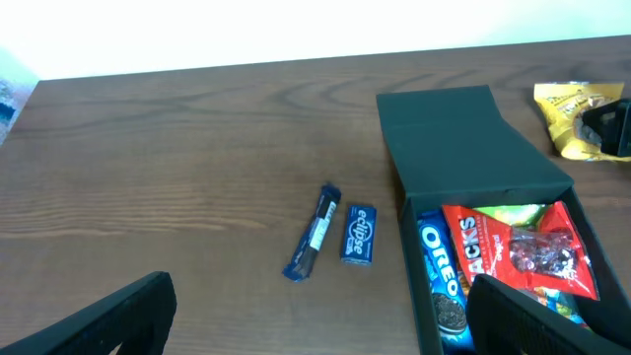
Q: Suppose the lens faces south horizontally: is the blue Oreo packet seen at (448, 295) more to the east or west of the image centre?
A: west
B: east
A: A
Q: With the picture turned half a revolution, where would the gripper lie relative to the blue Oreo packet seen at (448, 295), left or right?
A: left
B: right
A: B
